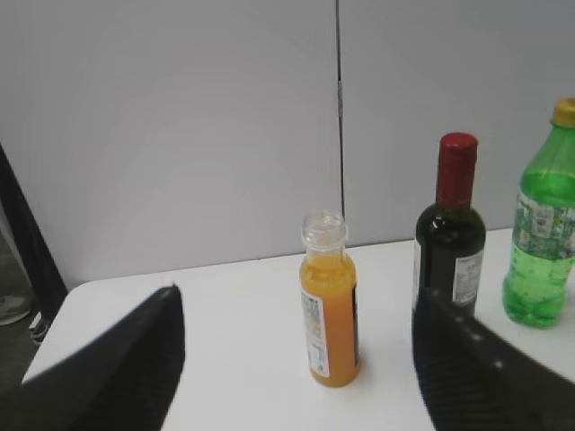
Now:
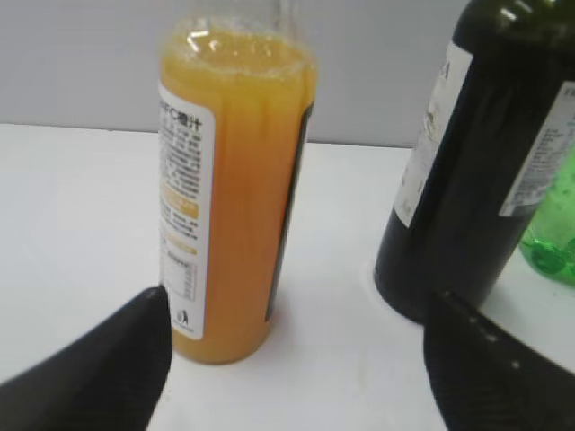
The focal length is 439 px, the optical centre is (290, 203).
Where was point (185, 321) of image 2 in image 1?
[321, 369]
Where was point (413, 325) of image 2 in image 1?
hidden
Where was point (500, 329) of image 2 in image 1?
on the gripper
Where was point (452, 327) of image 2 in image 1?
on the gripper
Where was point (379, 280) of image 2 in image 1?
[415, 338]
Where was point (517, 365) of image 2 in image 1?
on the gripper
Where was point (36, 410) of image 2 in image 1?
on the gripper
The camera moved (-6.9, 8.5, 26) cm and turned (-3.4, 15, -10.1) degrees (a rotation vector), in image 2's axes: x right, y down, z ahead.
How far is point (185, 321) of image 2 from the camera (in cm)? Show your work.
In image 1: (321, 369)
Lens distortion: small
Corrected for the turn = (321, 369) rotated by (3.4, -15, 10.1) degrees = (178, 336)
Disparity in y = 336 - 321 = 15 px
Pixels from centre = 336 - 203 = 133 px
Depth = (focal length * move down - pixels from centre * move ahead) / disparity = (439 * 8.5 - 133 * 26) / 15 = (3731.5 - 3458) / 15 = 273.5 / 15 = 18.2 cm
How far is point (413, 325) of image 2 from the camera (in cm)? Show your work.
In image 1: hidden, so can't triangulate
Depth ~ 23.5 cm
